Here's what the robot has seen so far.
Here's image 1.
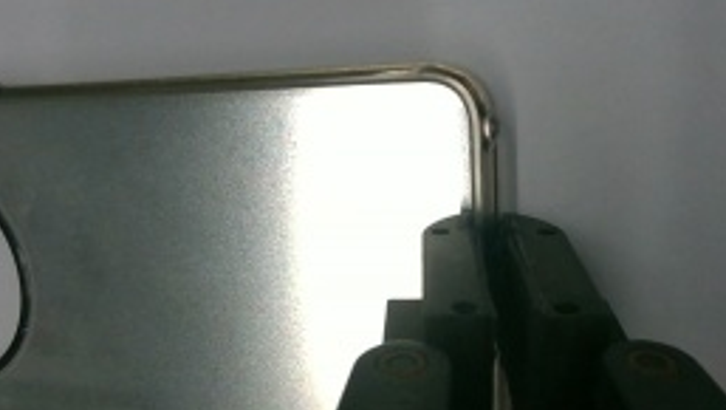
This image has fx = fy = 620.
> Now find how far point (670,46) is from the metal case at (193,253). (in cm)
It comes to 9.3 cm.
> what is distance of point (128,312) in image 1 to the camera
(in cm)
13.2 cm, roughly.
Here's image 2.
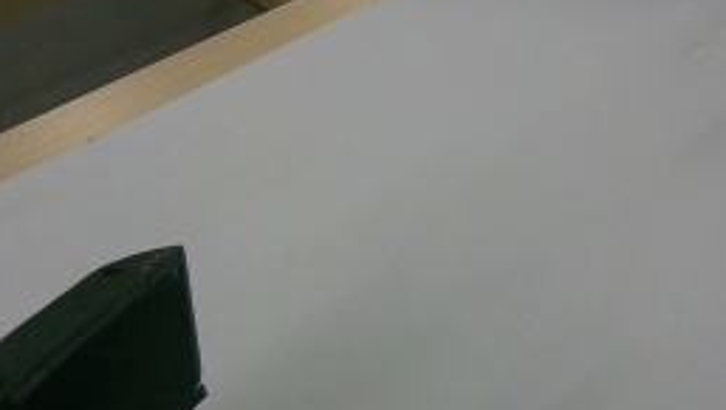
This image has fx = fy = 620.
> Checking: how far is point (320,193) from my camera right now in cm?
Around 29.9 cm.
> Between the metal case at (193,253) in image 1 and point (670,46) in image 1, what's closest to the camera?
It's point (670,46) in image 1.
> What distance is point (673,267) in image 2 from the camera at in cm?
Looks like 22.8 cm.
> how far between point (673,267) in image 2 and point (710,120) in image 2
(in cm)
Approximately 10.0 cm.
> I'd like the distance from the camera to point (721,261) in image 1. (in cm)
The camera is 9.8 cm from point (721,261) in image 1.
